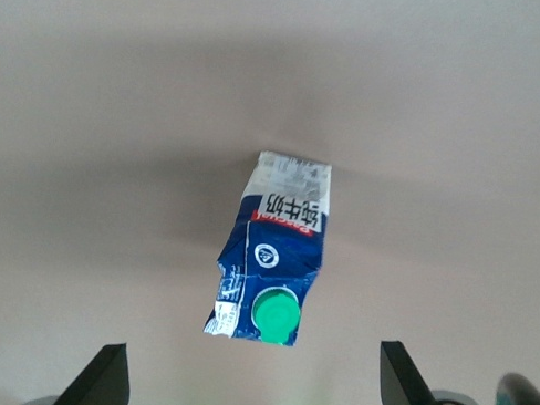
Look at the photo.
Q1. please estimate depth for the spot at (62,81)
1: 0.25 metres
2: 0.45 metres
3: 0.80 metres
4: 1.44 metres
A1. 2: 0.45 metres

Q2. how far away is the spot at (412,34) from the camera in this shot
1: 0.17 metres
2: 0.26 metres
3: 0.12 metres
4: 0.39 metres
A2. 4: 0.39 metres

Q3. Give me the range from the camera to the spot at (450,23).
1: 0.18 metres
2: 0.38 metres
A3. 2: 0.38 metres

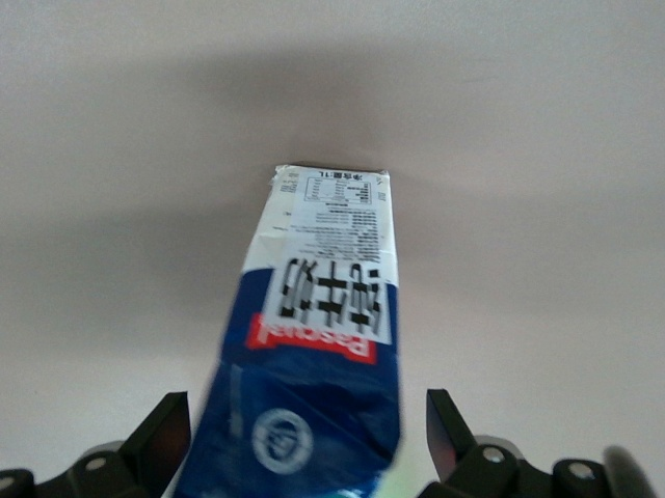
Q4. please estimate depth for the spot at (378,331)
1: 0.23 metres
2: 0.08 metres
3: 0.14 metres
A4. 3: 0.14 metres

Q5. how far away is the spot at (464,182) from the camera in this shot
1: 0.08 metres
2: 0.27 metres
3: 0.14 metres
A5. 2: 0.27 metres

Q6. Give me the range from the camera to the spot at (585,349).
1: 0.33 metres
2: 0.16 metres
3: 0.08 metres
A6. 1: 0.33 metres

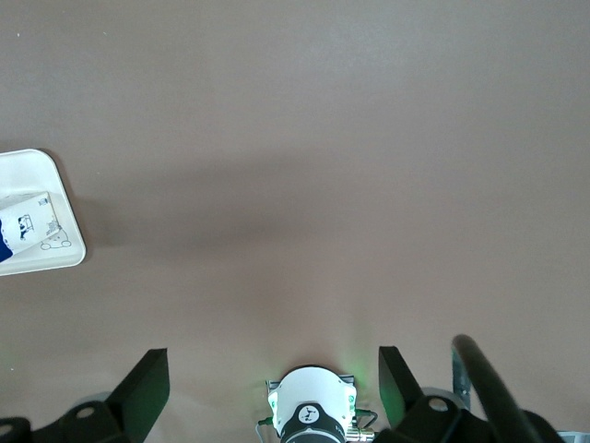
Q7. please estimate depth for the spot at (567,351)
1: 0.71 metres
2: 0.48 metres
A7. 1: 0.71 metres

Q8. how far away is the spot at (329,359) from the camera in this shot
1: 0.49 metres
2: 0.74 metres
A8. 2: 0.74 metres

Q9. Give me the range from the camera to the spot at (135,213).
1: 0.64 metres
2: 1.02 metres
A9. 1: 0.64 metres

